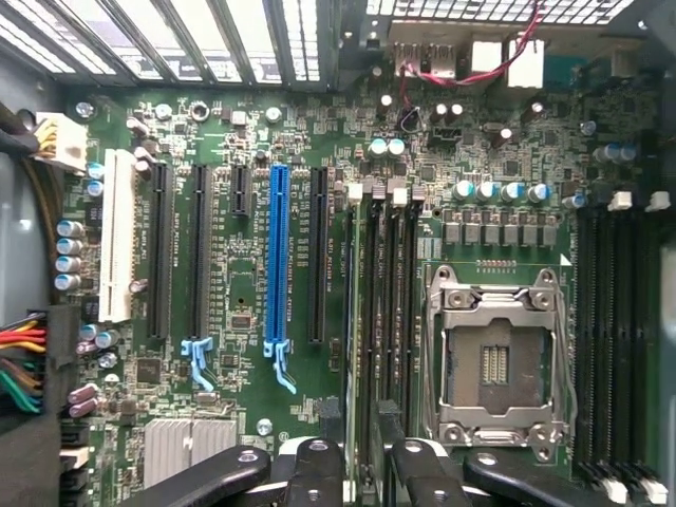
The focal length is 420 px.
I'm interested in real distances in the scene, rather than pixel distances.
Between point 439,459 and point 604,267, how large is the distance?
0.17m

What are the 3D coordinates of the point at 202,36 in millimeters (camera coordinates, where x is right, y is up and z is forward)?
(-58, 95, 177)

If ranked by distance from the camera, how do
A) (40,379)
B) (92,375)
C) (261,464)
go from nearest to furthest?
(261,464) → (40,379) → (92,375)

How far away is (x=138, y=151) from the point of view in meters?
0.21

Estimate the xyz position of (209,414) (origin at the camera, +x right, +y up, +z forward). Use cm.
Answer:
(-6.7, -8.2, 21.7)

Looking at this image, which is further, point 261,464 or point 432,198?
point 432,198

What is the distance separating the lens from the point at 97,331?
211 millimetres

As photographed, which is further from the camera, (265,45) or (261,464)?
(265,45)

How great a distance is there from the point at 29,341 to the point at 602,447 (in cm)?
29.0

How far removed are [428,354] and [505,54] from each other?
0.15 metres

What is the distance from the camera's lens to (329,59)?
0.622ft

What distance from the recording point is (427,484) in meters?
0.09

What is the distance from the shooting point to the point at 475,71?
0.647ft

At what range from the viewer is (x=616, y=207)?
209 mm

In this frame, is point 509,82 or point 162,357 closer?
point 509,82

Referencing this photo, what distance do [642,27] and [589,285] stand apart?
0.409ft

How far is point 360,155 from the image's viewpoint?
0.22 metres

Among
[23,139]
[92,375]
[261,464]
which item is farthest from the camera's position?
[92,375]

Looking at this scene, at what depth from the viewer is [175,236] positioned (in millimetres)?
220

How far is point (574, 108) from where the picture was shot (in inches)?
8.94

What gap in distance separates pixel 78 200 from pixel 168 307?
7.5 centimetres

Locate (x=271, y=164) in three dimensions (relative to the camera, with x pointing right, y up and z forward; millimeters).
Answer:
(-34, 50, 219)

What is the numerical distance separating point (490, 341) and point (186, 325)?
161 mm
